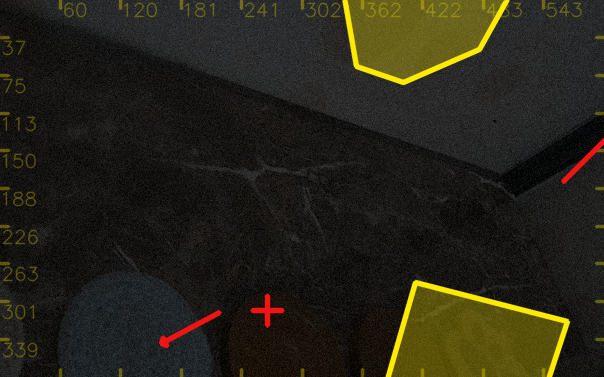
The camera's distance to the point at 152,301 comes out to 12.2 inches.
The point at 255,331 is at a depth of 13.9 inches.
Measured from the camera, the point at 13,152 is 11.9 inches away.
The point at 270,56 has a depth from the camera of 21.7 inches.
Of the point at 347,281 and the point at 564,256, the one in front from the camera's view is the point at 347,281.
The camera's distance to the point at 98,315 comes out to 11.0 inches.
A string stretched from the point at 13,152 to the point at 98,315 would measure 4.8 inches.
